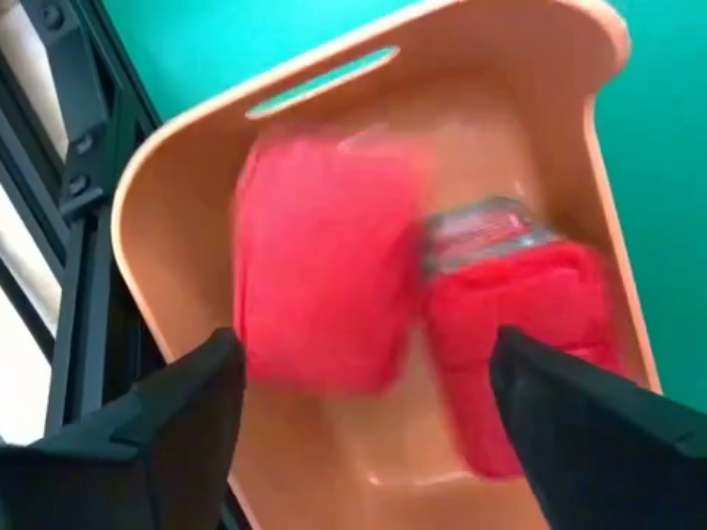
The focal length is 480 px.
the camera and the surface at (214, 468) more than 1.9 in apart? Yes.
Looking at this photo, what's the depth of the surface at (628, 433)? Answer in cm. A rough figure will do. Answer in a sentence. The estimated depth of the surface at (628, 433) from the camera is 7 cm.
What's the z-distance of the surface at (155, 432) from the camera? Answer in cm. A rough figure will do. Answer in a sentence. In camera coordinates, the surface at (155, 432) has a depth of 6 cm.
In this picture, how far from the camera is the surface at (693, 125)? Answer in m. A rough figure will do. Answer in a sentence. Along the camera's viewing axis, the surface at (693, 125) is 0.22 m out.
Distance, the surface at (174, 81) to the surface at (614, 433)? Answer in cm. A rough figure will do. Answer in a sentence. The surface at (174, 81) and the surface at (614, 433) sit about 25 cm from each other.
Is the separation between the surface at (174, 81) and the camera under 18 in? Yes.
